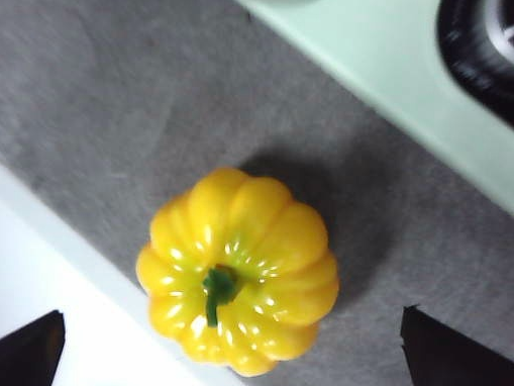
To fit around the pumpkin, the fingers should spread 8 cm.
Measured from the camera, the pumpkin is 17 cm away.
